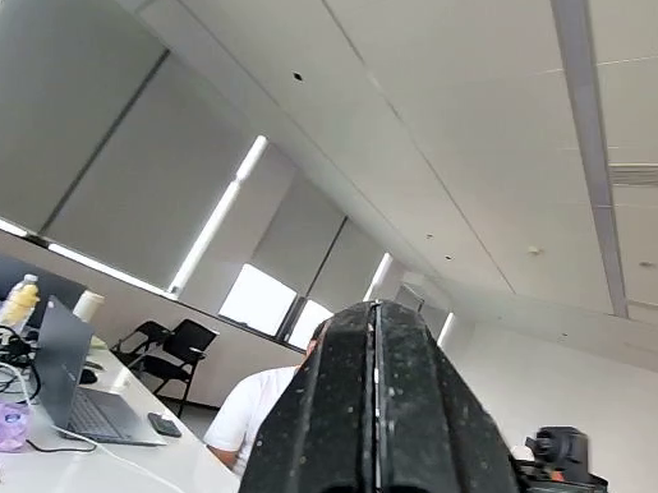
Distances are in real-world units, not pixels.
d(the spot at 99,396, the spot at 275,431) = 128 cm
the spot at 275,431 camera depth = 6 cm
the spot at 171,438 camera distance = 106 cm
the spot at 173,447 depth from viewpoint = 100 cm
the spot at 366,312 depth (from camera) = 8 cm
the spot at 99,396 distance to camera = 110 cm
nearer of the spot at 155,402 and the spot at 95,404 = the spot at 95,404
